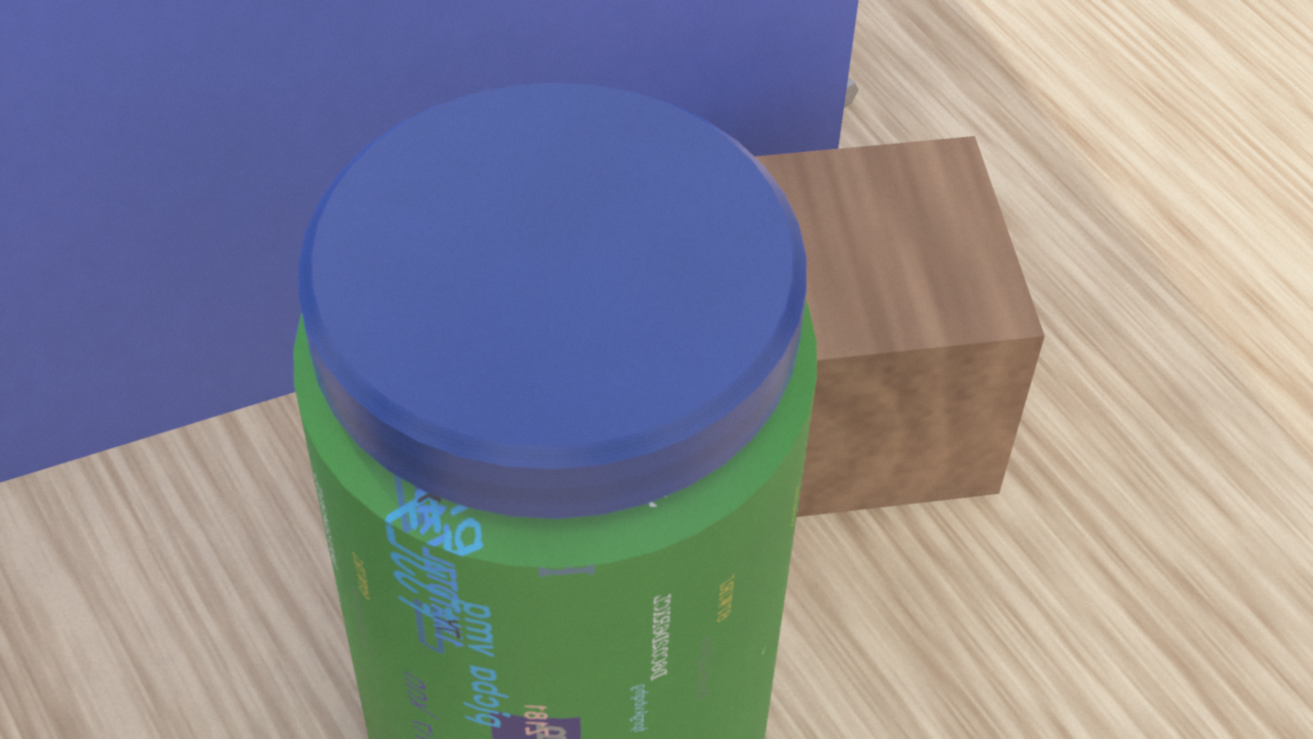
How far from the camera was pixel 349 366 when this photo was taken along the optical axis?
0.789ft

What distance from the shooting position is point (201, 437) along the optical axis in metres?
0.416

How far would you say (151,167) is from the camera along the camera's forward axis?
358 mm

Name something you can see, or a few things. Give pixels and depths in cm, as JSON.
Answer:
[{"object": "block", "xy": [909, 324], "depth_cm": 37.0}]

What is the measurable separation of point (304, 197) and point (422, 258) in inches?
5.33

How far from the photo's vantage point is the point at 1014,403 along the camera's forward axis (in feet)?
1.264

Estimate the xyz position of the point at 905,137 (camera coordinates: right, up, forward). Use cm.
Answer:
(6.2, 5.7, 47.6)

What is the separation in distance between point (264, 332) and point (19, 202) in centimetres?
6.7

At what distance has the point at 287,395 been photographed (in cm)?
42.3

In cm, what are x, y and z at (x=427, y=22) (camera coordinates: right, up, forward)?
(-4.3, 6.5, 35.8)

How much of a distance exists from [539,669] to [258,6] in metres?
0.139

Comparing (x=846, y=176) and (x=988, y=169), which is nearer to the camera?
(x=846, y=176)

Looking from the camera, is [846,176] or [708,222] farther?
[846,176]

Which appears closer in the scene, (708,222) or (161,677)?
(708,222)

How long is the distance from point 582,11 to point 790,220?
128 millimetres

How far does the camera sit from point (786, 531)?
28.0cm

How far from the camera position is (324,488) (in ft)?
0.865

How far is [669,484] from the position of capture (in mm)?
243
